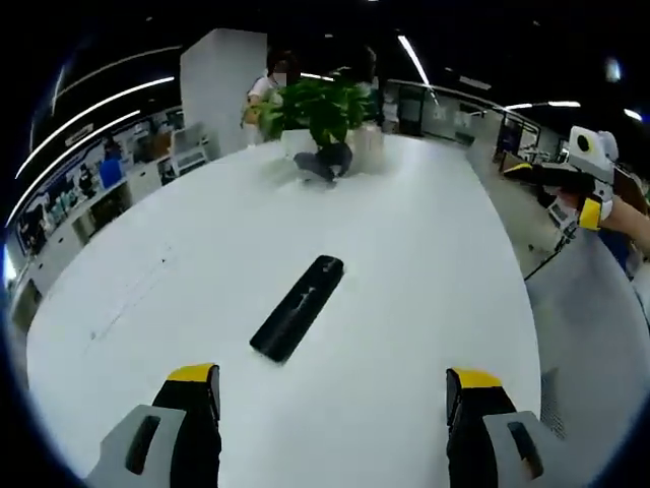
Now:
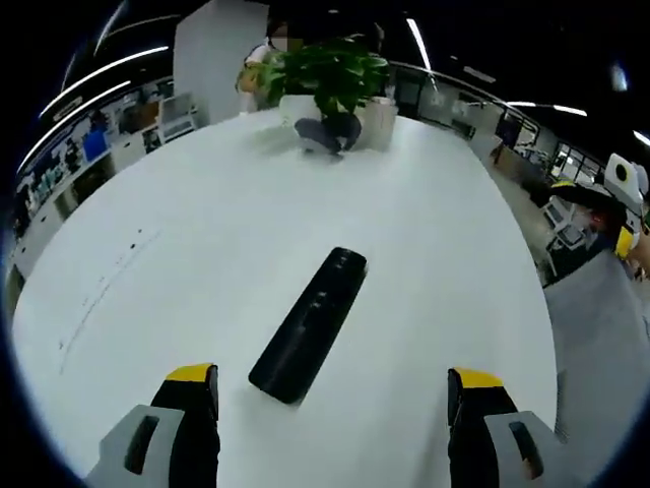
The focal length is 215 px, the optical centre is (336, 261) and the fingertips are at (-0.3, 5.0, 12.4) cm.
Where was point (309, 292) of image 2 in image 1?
[298, 290]
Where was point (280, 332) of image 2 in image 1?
[269, 322]
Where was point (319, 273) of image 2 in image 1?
[306, 276]
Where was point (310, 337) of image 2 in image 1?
[295, 321]
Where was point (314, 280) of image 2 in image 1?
[301, 281]
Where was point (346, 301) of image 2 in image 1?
[325, 295]
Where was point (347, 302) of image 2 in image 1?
[325, 296]
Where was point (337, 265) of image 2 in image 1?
[323, 269]
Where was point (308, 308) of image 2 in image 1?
[296, 301]
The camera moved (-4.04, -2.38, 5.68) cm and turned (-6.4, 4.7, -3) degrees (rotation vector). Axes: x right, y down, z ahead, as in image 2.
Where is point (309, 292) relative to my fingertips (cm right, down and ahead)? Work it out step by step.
Same point in image 1: (298, 290)
Lens distortion: small
Without the rotation = (298, 290) rotated by (6.4, -4.7, 3) degrees = (279, 264)
Shift in x = 279 - 309 = -30 px
Pixels from centre = 279 - 336 = -57 px
Depth = (focal length · move right - pixels from centre · move ahead) / shift = (215 · (-4.04) - (-57) · 5.68) / (-30) = (-868.6 - (-323.76)) / (-30) = -544.84 / (-30) = 18.2 cm
Right of the camera = (x - centre x) · depth / focal length = (309 - 336) · 18.2 / 215 = -2.3 cm
Down from the camera = (y - centre y) · depth / focal length = (292 - 261) · 18.2 / 215 = 2.6 cm
From the fingertips = (right, down, depth) - fingertips = (-2.3, 2.6, 18.2) - (-0.3, 5.0, 12.4) = (-2.0, -2.4, 5.8) cm
Would the fingertips close on that exact spot? no
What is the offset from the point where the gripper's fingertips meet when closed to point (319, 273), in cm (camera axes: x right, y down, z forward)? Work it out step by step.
Same point in image 1: (306, 276)
Lens distortion: small
Without the rotation = (306, 276) rotated by (6.4, -4.7, 3) degrees = (288, 250)
Shift in x = 288 - 319 = -31 px
Pixels from centre = 288 - 336 = -48 px
Depth = (focal length · move right - pixels from centre · move ahead) / shift = (215 · (-4.04) - (-48) · 5.68) / (-31) = (-868.6 - (-272.64)) / (-31) = -595.96 / (-31) = 19.2 cm
Right of the camera = (x - centre x) · depth / focal length = (319 - 336) · 19.2 / 215 = -1.5 cm
Down from the camera = (y - centre y) · depth / focal length = (273 - 261) · 19.2 / 215 = 1.1 cm
From the fingertips = (right, down, depth) - fingertips = (-1.5, 1.1, 19.2) - (-0.3, 5.0, 12.4) = (-1.2, -3.9, 6.8) cm
Would the fingertips close on that exact spot? no
